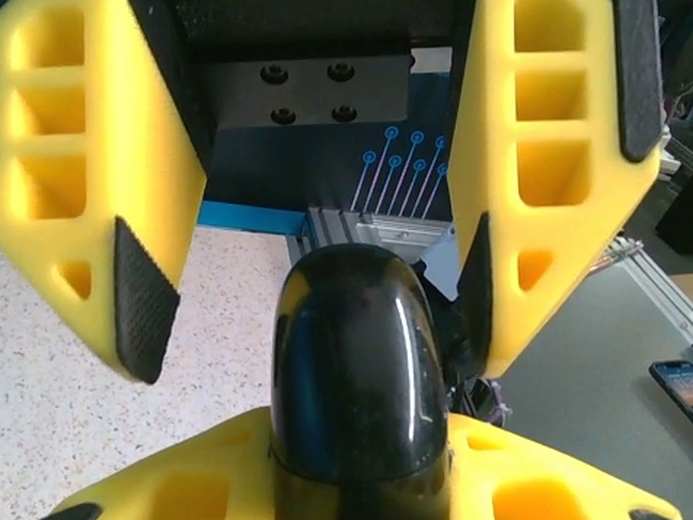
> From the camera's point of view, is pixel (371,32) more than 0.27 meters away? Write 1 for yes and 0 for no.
0
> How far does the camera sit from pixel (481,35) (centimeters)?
8.6
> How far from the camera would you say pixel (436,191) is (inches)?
31.2
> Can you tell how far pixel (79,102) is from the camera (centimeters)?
8.8
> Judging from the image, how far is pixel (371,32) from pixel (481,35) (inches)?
1.8
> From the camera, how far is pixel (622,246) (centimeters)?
92.7
